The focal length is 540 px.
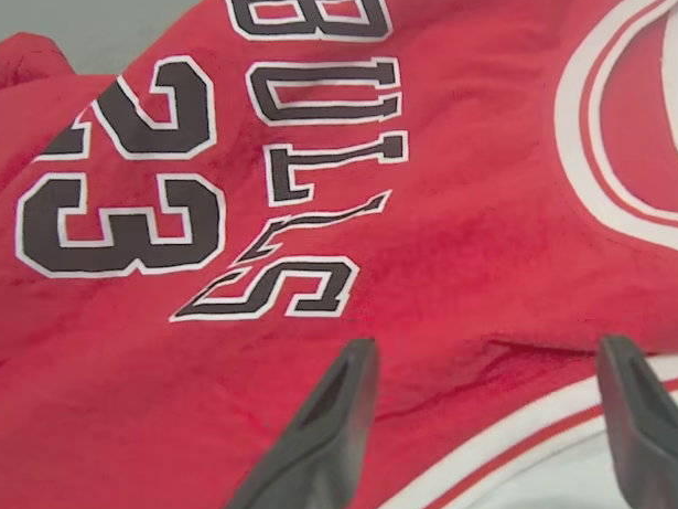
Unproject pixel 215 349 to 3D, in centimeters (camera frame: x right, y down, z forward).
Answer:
(-3.8, 3.1, 19.0)

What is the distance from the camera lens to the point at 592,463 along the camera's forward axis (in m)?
0.126

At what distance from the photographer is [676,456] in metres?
0.066

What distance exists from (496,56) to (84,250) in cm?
17.4

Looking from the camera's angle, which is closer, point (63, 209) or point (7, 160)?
point (63, 209)

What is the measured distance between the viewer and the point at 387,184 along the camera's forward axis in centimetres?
19.6

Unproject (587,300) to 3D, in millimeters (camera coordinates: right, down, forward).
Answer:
(66, 13, 135)

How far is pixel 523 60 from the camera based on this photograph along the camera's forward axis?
195 mm

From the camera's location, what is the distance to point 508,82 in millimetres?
194

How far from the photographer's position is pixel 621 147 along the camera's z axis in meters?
0.166

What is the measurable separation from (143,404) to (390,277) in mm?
92

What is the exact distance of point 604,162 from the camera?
0.164 meters

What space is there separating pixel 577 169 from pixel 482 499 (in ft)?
0.346

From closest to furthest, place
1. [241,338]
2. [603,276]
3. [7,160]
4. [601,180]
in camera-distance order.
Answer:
1. [603,276]
2. [601,180]
3. [241,338]
4. [7,160]

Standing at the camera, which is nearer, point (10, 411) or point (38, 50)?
point (10, 411)

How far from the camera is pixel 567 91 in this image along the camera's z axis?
18.5cm

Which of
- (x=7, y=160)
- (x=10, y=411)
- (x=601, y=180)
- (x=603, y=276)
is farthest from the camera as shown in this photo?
(x=7, y=160)

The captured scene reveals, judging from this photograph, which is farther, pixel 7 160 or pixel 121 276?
pixel 7 160

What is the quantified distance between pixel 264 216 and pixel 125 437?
3.48 inches

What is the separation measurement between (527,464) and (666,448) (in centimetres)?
7.0

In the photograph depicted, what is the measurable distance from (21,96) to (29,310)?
0.128 metres

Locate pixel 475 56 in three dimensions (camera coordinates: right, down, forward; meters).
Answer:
(0.051, -0.075, 0.199)

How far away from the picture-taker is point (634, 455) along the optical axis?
73 mm
